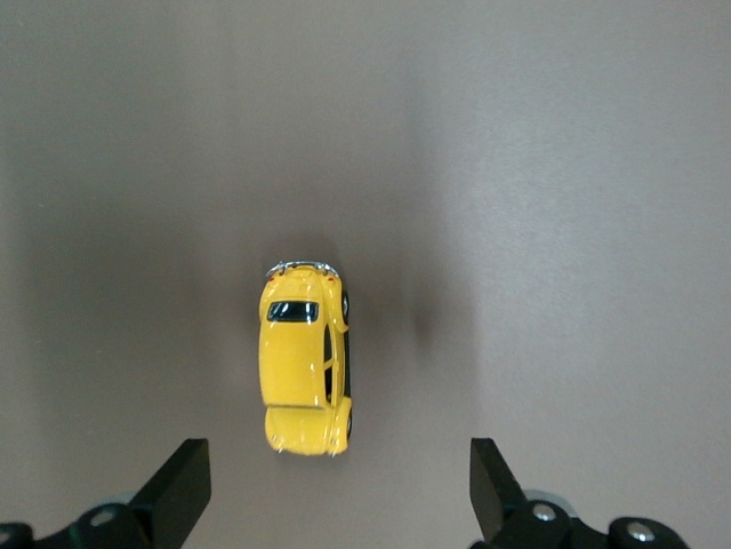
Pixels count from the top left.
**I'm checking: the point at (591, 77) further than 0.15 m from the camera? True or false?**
true

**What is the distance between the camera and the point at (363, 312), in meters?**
0.248 m from the camera.

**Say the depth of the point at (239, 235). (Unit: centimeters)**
25.1 cm.

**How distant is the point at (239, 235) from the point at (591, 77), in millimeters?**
Around 200 mm.

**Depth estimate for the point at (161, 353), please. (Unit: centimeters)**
Somewhere near 26.9 cm.

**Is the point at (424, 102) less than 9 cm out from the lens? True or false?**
false

